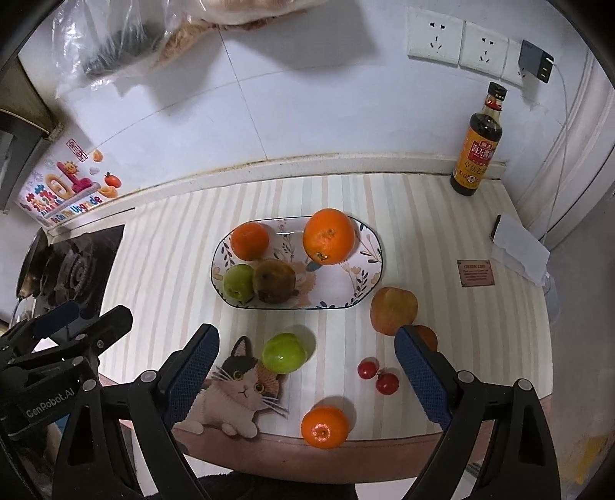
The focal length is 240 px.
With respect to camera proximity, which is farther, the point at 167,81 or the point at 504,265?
the point at 504,265

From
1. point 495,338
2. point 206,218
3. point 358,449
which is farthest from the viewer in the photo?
point 206,218

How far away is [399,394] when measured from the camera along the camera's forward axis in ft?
0.915

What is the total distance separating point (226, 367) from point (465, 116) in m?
0.605

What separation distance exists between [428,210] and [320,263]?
238 mm

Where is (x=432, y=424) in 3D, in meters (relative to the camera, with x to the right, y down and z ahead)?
(0.183, 0.235, 0.248)

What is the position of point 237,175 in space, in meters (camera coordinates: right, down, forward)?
(-0.147, -0.186, 0.476)

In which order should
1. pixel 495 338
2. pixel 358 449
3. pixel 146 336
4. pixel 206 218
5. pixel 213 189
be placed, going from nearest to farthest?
pixel 358 449 → pixel 495 338 → pixel 146 336 → pixel 206 218 → pixel 213 189

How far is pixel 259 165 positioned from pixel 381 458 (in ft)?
1.849

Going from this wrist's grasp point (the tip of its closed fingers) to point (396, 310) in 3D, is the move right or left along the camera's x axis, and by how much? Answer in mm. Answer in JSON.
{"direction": "right", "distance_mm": 113}

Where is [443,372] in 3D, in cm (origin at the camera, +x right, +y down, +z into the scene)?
(5.0, 4.0, 6.8)

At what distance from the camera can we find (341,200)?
43.5cm

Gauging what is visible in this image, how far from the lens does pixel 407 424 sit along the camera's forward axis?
25.6 centimetres

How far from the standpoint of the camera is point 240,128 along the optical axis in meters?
0.379

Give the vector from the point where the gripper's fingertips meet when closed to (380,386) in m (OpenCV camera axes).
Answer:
(0.098, 0.128, 0.142)

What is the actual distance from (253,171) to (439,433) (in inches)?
23.01

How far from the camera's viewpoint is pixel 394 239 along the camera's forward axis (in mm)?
384

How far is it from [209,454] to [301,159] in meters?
0.568

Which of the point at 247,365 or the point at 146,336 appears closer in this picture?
the point at 247,365

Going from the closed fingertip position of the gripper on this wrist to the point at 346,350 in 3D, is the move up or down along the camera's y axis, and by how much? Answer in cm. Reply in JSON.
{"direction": "down", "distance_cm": 9.2}

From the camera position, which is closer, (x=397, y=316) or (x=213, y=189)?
(x=397, y=316)

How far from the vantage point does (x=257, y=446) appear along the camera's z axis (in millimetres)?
272

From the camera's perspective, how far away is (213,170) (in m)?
0.476

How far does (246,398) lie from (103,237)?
0.637 m

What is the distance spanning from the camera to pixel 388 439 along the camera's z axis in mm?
251

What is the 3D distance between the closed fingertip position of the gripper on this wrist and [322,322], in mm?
224

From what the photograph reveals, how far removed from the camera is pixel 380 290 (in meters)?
0.307
